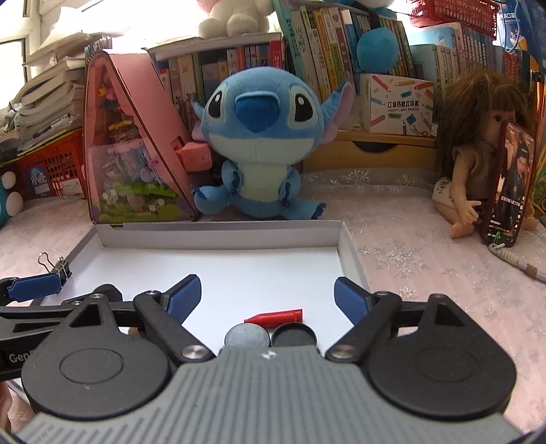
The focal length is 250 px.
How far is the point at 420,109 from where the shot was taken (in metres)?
0.334

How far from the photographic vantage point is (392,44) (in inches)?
11.41

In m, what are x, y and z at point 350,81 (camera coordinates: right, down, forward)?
(0.137, -0.231, 0.374)

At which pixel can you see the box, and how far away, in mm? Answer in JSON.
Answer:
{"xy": [218, 232], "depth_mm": 263}

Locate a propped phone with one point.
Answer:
(508, 185)

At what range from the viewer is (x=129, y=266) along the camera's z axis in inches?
9.84

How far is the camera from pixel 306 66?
372 mm

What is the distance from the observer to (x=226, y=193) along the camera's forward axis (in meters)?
0.304

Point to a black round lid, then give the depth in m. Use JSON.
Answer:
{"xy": [294, 335], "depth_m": 0.174}

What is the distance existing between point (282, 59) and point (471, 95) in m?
0.269

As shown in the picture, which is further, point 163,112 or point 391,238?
point 163,112

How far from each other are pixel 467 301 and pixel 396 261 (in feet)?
0.301

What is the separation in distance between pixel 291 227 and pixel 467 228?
232 mm

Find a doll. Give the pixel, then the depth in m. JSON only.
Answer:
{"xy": [473, 164], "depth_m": 0.273}

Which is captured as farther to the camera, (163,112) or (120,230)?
(163,112)

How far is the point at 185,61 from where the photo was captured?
0.341 m

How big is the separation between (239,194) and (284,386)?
0.267 meters

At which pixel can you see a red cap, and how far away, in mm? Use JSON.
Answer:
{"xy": [275, 316], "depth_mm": 185}

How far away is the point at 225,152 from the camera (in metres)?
0.289

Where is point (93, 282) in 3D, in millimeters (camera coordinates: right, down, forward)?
(-195, 72, 224)

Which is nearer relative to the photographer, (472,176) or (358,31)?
(472,176)

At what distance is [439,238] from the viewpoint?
0.266m

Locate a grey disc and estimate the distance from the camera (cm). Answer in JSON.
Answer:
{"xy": [246, 335], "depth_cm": 17.1}
